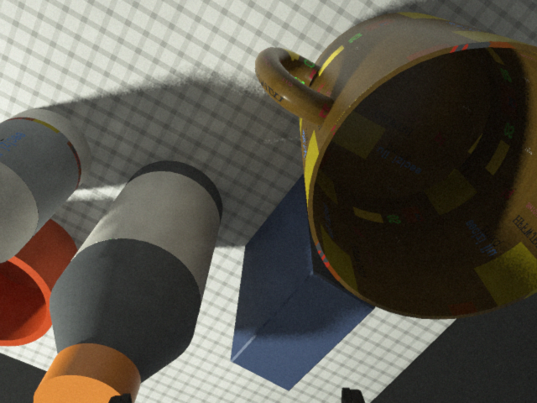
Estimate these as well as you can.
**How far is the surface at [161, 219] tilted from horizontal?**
90°

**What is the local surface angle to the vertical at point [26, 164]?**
0°

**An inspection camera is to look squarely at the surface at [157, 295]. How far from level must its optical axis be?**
30°

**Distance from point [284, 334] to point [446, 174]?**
12.8 centimetres

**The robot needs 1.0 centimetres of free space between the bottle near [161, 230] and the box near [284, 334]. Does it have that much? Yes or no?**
Yes

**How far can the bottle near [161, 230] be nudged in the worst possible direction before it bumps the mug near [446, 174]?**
5.4 centimetres

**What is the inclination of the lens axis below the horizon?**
63°

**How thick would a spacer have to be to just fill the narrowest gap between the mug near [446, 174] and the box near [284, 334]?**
0.5 centimetres

